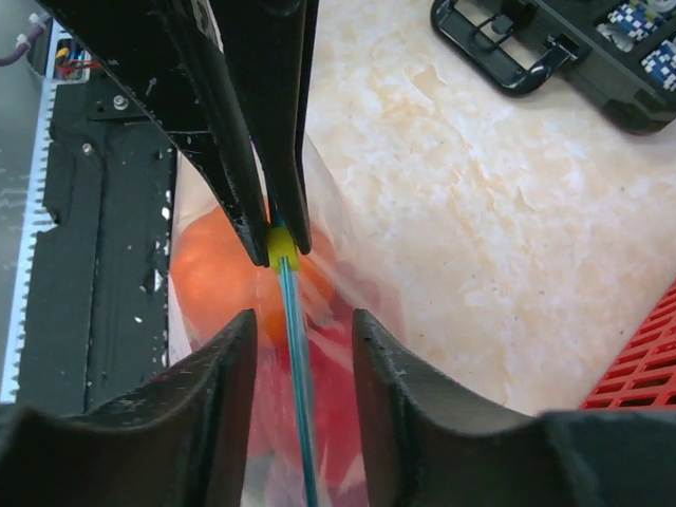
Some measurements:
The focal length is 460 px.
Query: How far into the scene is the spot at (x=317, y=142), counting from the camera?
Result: 16.6 inches
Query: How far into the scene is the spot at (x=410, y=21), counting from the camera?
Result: 18.6 inches
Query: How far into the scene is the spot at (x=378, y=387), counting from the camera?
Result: 3.8 inches
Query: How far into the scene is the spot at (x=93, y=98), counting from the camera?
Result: 16.6 inches
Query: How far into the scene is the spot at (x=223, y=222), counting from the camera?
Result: 8.5 inches
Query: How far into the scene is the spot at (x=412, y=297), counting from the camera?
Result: 14.8 inches
